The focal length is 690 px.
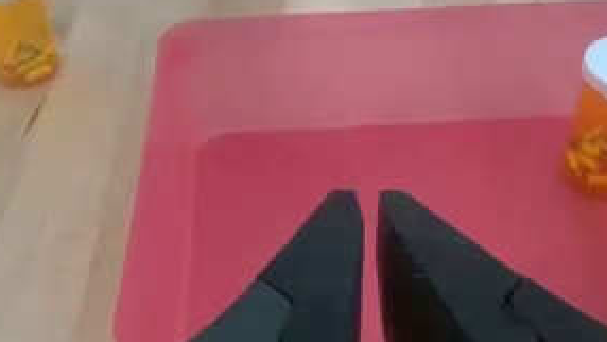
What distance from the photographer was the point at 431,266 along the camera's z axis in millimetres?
76

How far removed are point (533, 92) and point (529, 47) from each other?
0.088ft

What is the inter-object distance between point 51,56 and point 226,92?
127mm

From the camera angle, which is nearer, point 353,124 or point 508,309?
point 508,309

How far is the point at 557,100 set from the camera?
14.54 inches

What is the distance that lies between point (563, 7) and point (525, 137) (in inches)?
2.78

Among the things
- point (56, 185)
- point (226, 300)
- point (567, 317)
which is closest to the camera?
point (567, 317)

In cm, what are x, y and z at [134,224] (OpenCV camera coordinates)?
(-6.6, 2.0, 26.7)

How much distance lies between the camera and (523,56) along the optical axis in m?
0.35

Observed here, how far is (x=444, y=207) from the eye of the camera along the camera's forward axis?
12.96 inches

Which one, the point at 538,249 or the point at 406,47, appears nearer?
the point at 538,249

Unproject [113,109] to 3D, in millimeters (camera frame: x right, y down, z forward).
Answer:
(-109, -36, 387)

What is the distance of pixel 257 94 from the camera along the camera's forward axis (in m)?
0.36

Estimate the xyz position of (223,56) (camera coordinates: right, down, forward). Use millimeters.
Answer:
(-40, -59, 342)

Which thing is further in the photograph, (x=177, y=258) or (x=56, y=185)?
(x=56, y=185)

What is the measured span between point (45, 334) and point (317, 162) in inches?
5.92

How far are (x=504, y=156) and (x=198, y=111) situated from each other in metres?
0.16

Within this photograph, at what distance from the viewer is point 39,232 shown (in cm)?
32.3

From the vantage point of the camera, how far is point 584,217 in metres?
0.32

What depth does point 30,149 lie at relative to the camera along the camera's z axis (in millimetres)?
364

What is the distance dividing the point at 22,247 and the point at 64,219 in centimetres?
2.3

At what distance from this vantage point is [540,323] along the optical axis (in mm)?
62

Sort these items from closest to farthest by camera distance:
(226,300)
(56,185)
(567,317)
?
(567,317) < (226,300) < (56,185)
